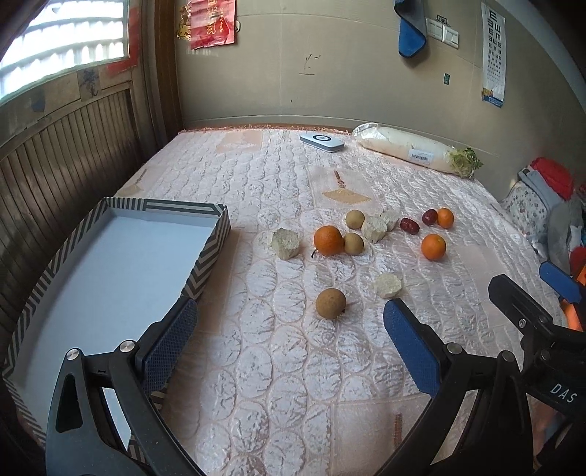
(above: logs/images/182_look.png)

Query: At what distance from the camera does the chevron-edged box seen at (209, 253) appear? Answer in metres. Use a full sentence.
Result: Along the camera's viewing axis, the chevron-edged box seen at (209, 253) is 0.207 metres out.
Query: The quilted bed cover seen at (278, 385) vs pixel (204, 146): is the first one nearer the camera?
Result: Yes
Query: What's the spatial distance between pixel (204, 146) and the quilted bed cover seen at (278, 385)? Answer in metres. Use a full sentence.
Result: The direct distance between pixel (204, 146) and the quilted bed cover seen at (278, 385) works out to 0.503 metres.
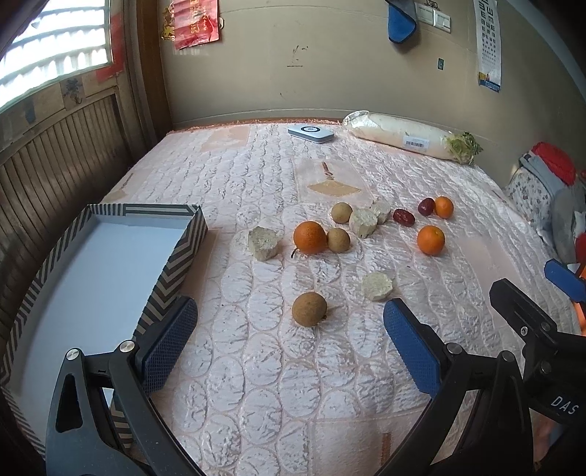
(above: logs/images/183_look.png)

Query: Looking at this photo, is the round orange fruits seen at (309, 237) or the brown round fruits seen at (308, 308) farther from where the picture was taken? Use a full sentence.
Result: Of the round orange fruits seen at (309, 237) and the brown round fruits seen at (308, 308), the one sitting further away is the round orange fruits.
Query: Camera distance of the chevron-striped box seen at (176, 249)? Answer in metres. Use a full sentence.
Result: The image puts the chevron-striped box seen at (176, 249) at a depth of 0.180 metres.
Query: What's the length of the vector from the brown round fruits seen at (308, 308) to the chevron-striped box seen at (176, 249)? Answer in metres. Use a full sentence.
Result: Taking depth into account, the brown round fruits seen at (308, 308) and the chevron-striped box seen at (176, 249) are 0.123 metres apart.
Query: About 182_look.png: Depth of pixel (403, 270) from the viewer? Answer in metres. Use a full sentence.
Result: From the lens, pixel (403, 270) is about 0.234 metres away.
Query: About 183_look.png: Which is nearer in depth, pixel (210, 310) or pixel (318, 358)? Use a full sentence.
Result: Between pixel (210, 310) and pixel (318, 358), the one that comes first in depth is pixel (318, 358).
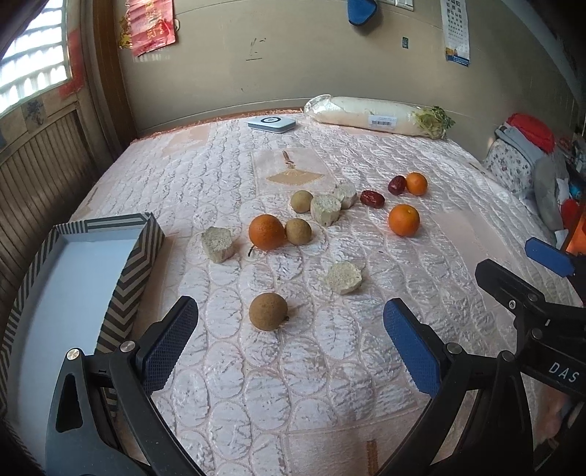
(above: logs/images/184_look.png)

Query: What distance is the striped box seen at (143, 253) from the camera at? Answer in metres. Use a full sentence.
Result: The camera's distance to the striped box seen at (143, 253) comes out to 0.177 metres.
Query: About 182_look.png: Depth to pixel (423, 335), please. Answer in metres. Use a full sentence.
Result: From where the picture was taken, pixel (423, 335) is about 0.072 metres away.
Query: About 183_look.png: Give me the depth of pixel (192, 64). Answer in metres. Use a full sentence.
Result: Measured from the camera, pixel (192, 64) is 0.544 metres away.
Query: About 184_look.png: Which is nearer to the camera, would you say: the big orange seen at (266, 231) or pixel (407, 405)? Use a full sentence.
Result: Weighing the big orange seen at (266, 231) against pixel (407, 405) for camera distance, the nearer is pixel (407, 405).
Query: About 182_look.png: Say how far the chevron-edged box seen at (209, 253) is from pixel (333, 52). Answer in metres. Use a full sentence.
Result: Between the chevron-edged box seen at (209, 253) and pixel (333, 52), the distance is 0.764 metres.
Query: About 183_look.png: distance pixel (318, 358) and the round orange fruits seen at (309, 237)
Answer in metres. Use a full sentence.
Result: Pixel (318, 358) and the round orange fruits seen at (309, 237) sit about 0.108 metres from each other.
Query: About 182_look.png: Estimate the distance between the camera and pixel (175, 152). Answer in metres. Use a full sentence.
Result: Measured from the camera, pixel (175, 152) is 0.457 metres away.
